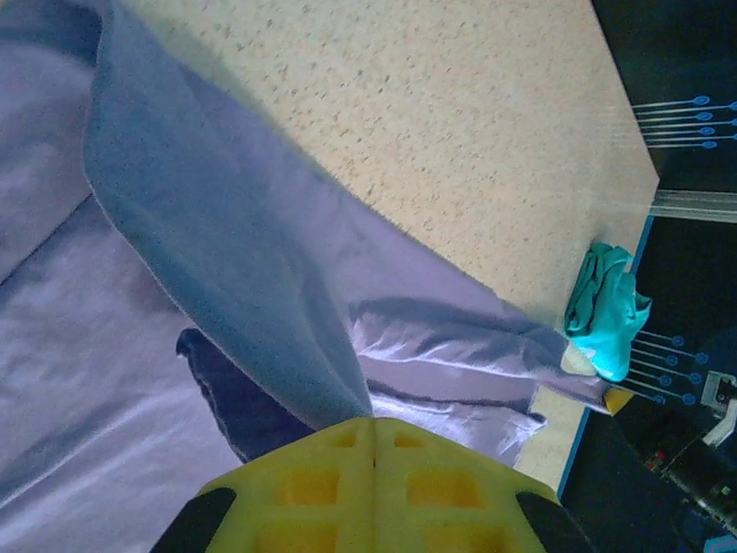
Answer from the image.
Query: depth of the surface at (137,228)
Give it in millimetres. Reply in plain English.
Result: Maybe 184 millimeters.
Query: From this vantage point, how far off is the surface at (579,92)? Give it in millimetres. Reply in plain English.
Result: About 540 millimeters.
Query: How far back from the lens is the surface at (624,447)? Give it in millimetres. Reply in plain English.
Result: Close to 776 millimeters.
Query: Quick one: the surface at (127,66) or the surface at (448,345), which is farther out from the camera? Reply in plain English.
Result: The surface at (448,345), I'd say.
Query: Could you check which is nearer to the camera, the surface at (80,340) or the surface at (537,58)? Reply in plain English.
Result: The surface at (80,340), it seems.
